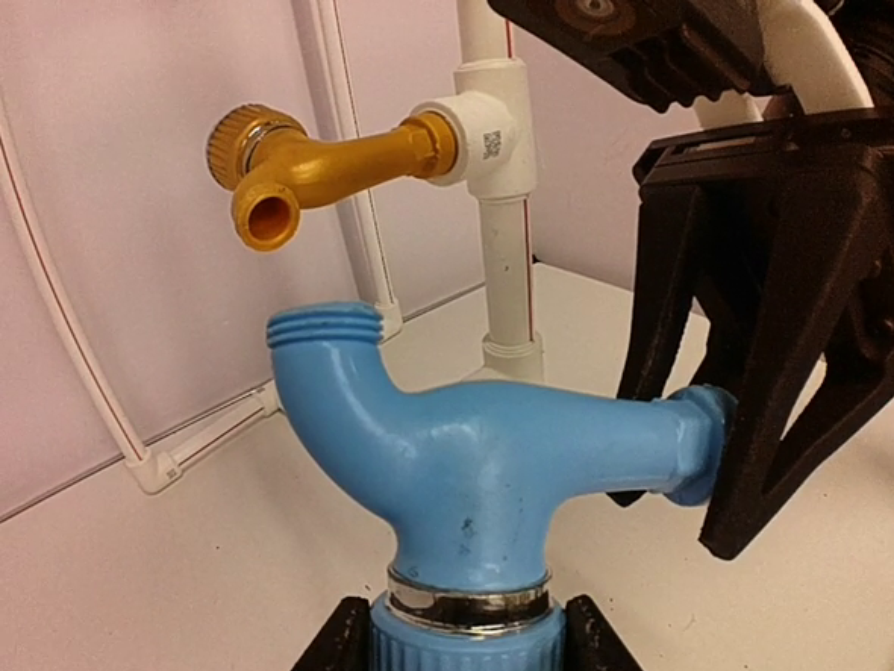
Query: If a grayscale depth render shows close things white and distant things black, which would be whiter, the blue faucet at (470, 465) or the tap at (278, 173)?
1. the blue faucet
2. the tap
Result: 1
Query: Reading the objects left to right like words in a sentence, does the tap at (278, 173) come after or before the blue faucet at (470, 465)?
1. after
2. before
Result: 2
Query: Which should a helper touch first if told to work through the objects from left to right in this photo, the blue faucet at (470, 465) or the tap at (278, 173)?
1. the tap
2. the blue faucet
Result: 1
